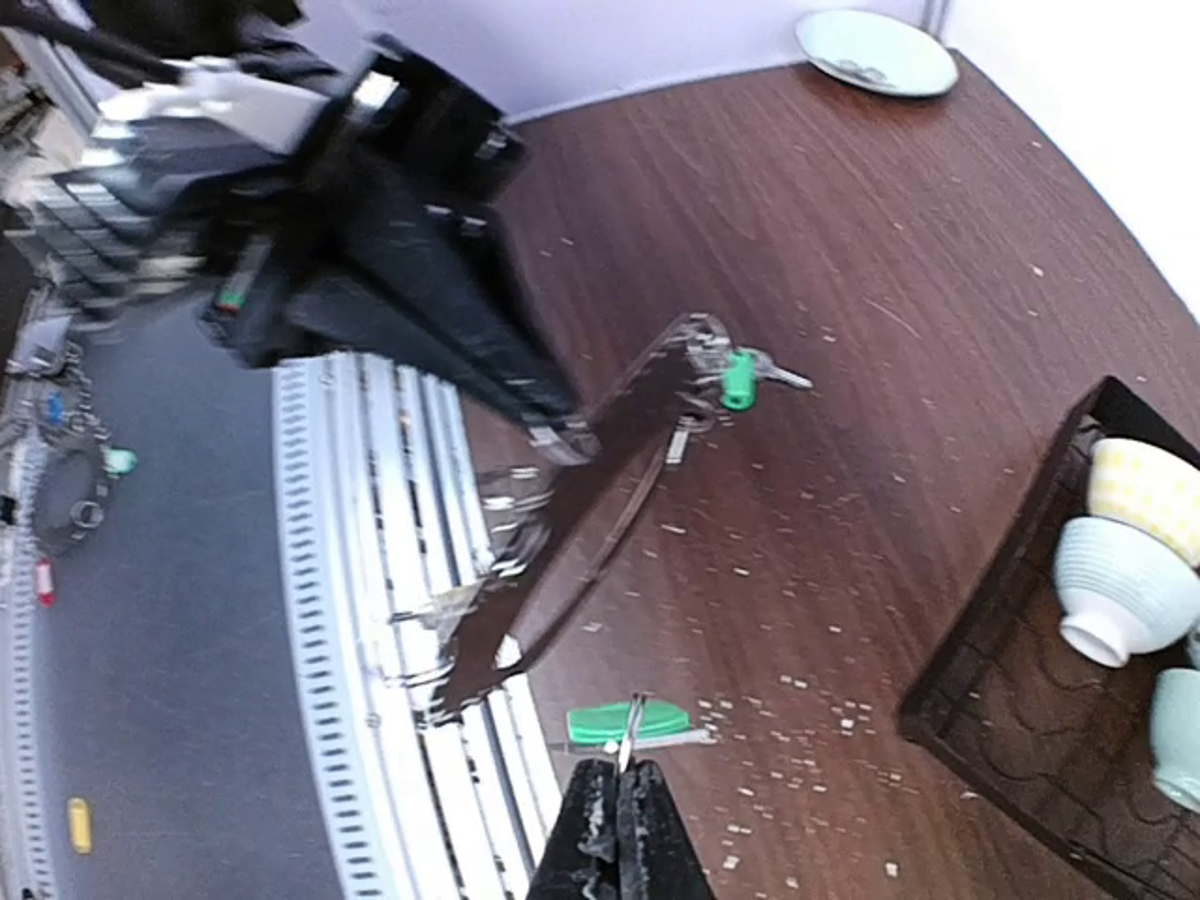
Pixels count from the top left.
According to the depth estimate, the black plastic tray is 31.5 cm from the camera.
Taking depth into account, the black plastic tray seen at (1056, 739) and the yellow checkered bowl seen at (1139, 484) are 17.3 cm apart.
